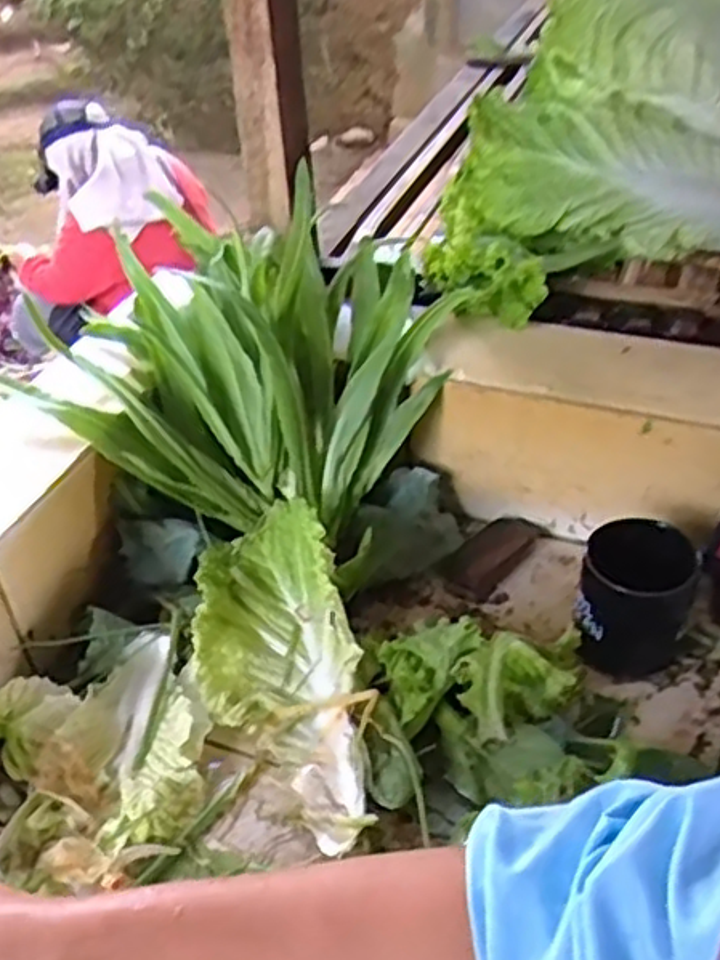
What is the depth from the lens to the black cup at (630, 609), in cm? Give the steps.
Opposite edges: (636, 518), (636, 679)
Real span across the line of sight ~ 12.6 cm
Span in pixels = 679 - 518 = 161 px
Focal length ~ 930 px
Depth = focal length * real span / span in pixels = 930 * 12.6 / 161 = 72.8 cm
